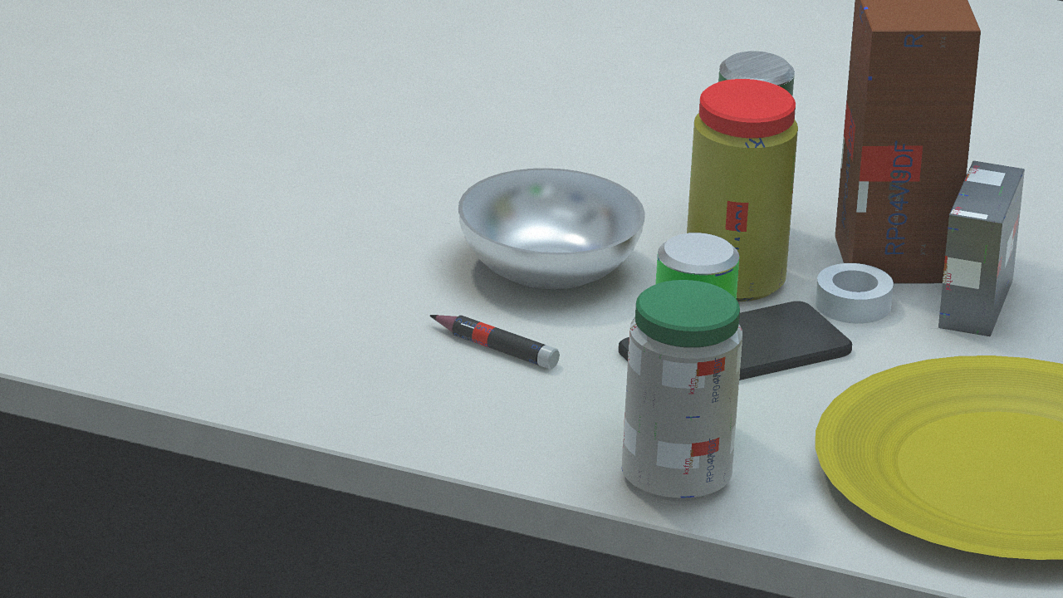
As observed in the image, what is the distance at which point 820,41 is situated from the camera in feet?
11.53

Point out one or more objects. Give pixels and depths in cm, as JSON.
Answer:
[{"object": "bowl", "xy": [551, 226], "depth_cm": 319.8}, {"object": "box", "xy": [906, 134], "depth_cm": 311.0}]

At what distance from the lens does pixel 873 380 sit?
3012mm

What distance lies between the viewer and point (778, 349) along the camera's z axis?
306.0cm

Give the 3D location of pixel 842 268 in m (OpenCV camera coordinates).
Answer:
(0.218, -0.021, 3.143)

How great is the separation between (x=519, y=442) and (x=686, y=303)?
0.17 metres

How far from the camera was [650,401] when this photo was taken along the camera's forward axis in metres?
2.86

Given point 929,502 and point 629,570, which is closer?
point 929,502

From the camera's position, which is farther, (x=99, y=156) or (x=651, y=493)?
(x=99, y=156)

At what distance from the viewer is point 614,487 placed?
2.91 metres

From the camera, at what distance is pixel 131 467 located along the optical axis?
4094 mm

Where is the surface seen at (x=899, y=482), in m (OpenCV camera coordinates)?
(0.239, 0.119, 2.917)

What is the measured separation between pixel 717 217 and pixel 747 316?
0.07 m

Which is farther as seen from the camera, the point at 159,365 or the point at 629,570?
the point at 629,570

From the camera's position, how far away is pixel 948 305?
122.11 inches

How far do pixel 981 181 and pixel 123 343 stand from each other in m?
0.60

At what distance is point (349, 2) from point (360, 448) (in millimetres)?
691

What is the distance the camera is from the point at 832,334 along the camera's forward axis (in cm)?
308.1
